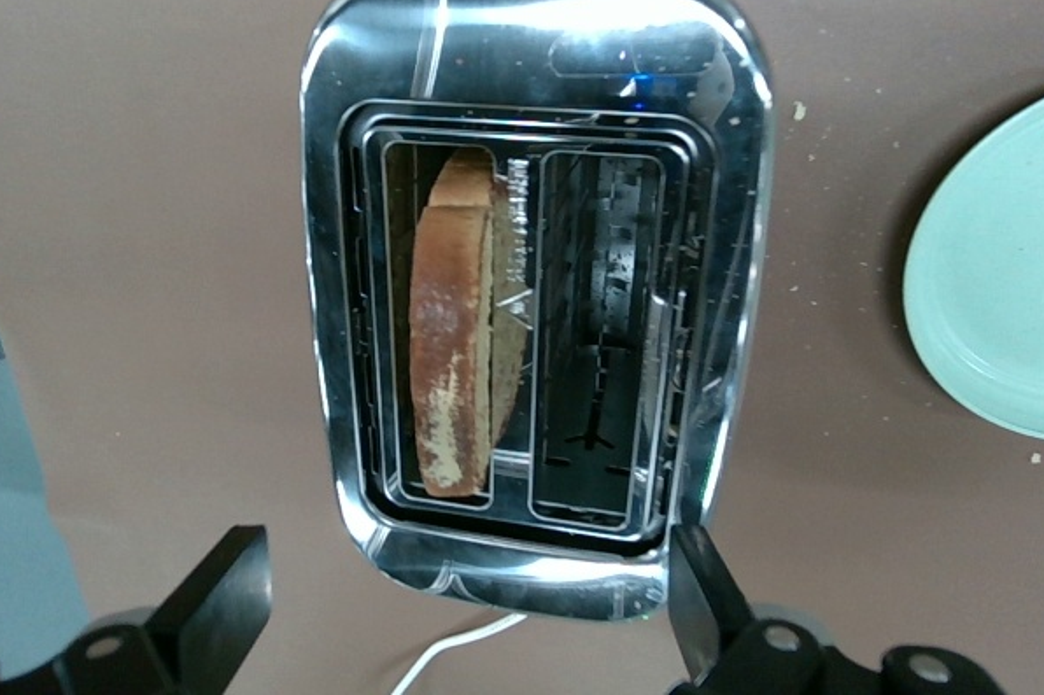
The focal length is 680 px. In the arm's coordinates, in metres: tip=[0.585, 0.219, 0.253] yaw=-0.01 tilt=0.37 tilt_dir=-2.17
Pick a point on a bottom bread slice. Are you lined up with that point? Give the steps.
Bottom bread slice: at (451, 266)
Where the gripper would land: (534, 371)
Gap right in the image ≈ -0.015 m
Gap up in the image ≈ 0.053 m
Image right, in the arm's axes = (cos(yaw), sin(yaw)) = (cos(-0.01), sin(-0.01)) = (1.000, -0.010)
Image up, in the arm's axes = (-sin(yaw), cos(yaw)) = (0.010, 1.000)
Move = gap right × image right + gap up × image up = -0.015 × (1.000, -0.010) + 0.053 × (0.010, 1.000) = (-0.014, 0.053) m
Goal = tip + move = (0.585, 0.219) + (-0.014, 0.053) = (0.571, 0.272) m
Distance to move = √((-0.014)² + 0.053²) = 0.055 m
Lined up (within 0.02 m)? 0.055 ≥ 0.02, so no
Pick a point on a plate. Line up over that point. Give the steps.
Plate: at (988, 252)
Where the gripper would land: (534, 371)
Gap right in the image ≈ 0.212 m
Gap up in the image ≈ -0.006 m (as if seen from straight overhead; perspective puts the point's pixel above the landing spot)
Image right, in the arm's axes = (cos(yaw), sin(yaw)) = (cos(-0.01), sin(-0.01)) = (1.000, -0.010)
Image up, in the arm's axes = (-sin(yaw), cos(yaw)) = (0.010, 1.000)
Move = gap right × image right + gap up × image up = 0.212 × (1.000, -0.010) + (-0.006) × (0.010, 1.000) = (0.212, -0.008) m
Goal = tip + move = (0.585, 0.219) + (0.212, -0.008) = (0.797, 0.211) m
Distance to move = √(0.212² + (-0.008)²) = 0.212 m
Lined up before moving (within 0.02 m)? 0.212 ≥ 0.02, so no
